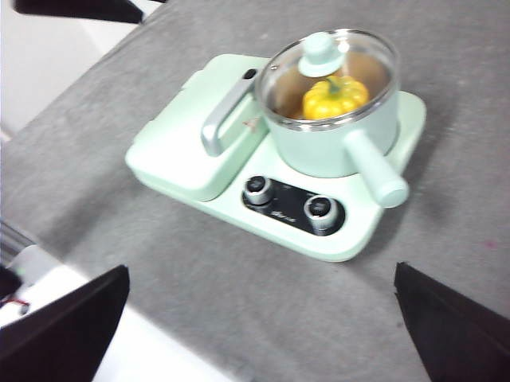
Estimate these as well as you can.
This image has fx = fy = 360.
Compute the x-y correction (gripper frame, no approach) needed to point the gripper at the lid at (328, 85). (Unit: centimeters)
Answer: Right by 8.2 cm; up by 3.2 cm
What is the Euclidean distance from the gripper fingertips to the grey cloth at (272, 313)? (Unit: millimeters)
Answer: 301 mm
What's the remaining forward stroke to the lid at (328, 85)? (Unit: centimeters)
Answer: 35.1 cm
